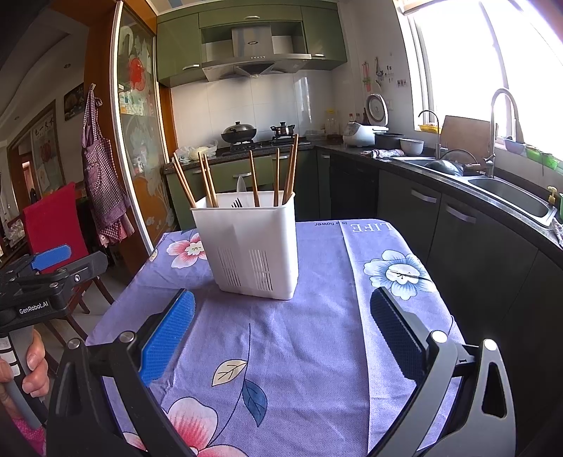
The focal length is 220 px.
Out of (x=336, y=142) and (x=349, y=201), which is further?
(x=336, y=142)

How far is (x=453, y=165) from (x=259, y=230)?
38.89 inches

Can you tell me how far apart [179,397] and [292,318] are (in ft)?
0.632

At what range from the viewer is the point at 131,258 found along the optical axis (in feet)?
4.112

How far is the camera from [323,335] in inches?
10.21

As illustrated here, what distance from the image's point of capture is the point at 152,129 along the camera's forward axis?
1386 mm

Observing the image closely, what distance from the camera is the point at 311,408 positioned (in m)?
0.170

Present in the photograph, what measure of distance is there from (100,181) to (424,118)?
83.67 inches

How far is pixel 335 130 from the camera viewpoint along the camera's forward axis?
6.943 feet

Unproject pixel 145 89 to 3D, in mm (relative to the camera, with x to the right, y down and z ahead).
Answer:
(-1045, -1109, 1160)

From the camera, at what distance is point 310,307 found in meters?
0.308

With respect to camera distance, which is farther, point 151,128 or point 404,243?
point 151,128

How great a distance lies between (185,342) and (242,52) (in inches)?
82.96

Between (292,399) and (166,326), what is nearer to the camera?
(166,326)

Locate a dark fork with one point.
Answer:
[236, 203]

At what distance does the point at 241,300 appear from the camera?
0.335 meters

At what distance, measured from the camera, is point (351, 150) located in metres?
1.247

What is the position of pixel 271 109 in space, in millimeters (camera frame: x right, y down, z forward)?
(-87, -1261, 1985)
